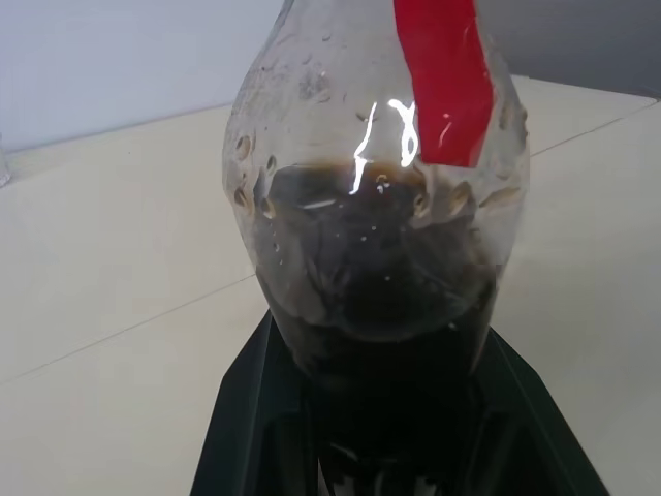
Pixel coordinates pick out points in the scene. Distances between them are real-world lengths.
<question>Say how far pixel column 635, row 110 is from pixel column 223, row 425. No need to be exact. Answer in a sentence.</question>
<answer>The distance from pixel column 635, row 110 to pixel column 223, row 425 is 0.50 m.</answer>
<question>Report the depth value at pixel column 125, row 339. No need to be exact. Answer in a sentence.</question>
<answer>As far as I can tell, pixel column 125, row 339 is 0.21 m from the camera.</answer>
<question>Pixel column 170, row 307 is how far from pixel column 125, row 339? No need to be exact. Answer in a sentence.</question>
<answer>Pixel column 125, row 339 and pixel column 170, row 307 are 0.03 m apart.</answer>
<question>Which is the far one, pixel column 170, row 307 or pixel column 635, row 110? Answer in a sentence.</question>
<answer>Comparing pixel column 635, row 110 and pixel column 170, row 307, the more distant object is pixel column 635, row 110.</answer>
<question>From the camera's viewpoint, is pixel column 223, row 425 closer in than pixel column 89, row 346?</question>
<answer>yes</answer>
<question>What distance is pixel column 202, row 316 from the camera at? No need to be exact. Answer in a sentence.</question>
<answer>Pixel column 202, row 316 lies at roughly 0.22 m from the camera.</answer>
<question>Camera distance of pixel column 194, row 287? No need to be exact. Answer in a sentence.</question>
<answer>Pixel column 194, row 287 sits 0.23 m from the camera.</answer>
